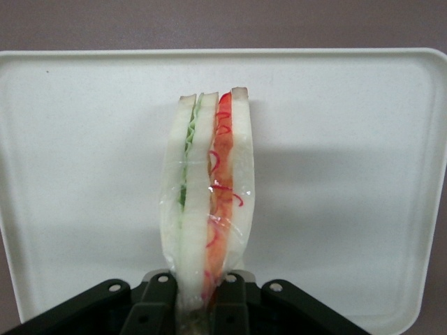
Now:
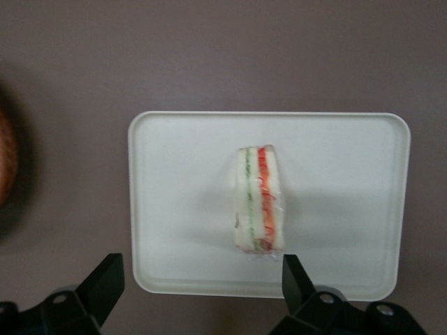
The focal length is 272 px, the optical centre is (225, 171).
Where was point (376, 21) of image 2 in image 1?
out of view
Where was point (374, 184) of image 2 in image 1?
[394, 168]
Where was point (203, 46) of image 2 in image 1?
out of view
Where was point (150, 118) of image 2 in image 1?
[11, 66]
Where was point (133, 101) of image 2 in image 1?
out of view
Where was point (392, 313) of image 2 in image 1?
on the gripper
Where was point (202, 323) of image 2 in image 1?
out of view
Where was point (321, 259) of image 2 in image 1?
[310, 283]
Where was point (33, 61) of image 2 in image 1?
out of view
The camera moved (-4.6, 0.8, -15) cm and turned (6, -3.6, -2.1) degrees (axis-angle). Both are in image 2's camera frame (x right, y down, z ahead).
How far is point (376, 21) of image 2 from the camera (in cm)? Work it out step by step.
In image 1: out of view, so can't triangulate
Depth by eye ≈ 34.8 cm
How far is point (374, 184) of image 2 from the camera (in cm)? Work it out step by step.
In image 1: (394, 168)
Lens distortion: small
With the camera's turn undone = (394, 168) rotated by (-6, 3.6, 2.1) degrees = (419, 204)
Disparity in x = 419 - 374 = 45 px
Pixels from centre = 419 - 225 = 194 px
Depth = (focal length × move right - pixels from centre × move ahead) / disparity = (272 × (-4.6) - 194 × (-15)) / 45 = (-1251.2 - (-2910)) / 45 = 1658.8 / 45 = 36.9 cm
